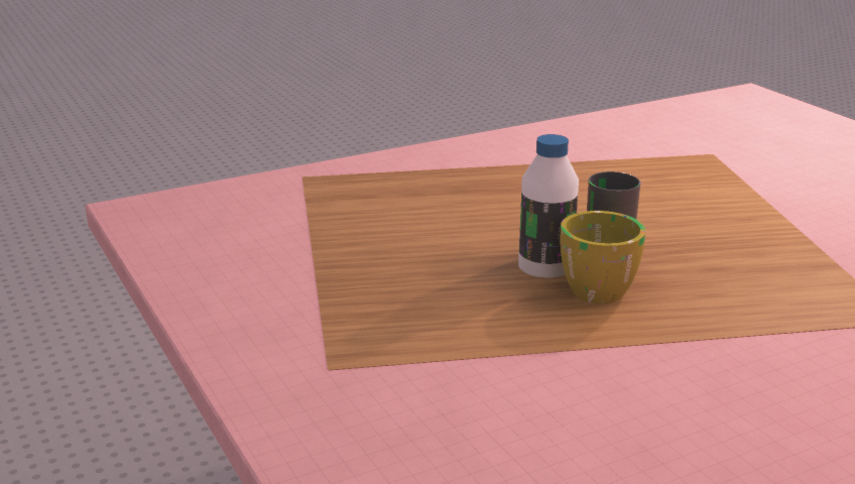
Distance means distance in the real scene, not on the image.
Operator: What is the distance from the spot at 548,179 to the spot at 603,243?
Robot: 87 millimetres
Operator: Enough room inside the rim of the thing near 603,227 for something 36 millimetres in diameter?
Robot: Yes
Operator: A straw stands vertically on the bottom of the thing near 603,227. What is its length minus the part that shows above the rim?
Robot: 62 millimetres
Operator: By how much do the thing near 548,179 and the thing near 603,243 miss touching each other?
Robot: 5 millimetres
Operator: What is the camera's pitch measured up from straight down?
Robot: 65 deg
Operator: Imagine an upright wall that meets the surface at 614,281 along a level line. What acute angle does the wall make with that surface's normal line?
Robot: 76 deg
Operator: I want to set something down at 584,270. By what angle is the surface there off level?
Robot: 81 deg
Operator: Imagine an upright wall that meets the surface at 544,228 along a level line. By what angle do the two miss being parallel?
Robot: 0 deg
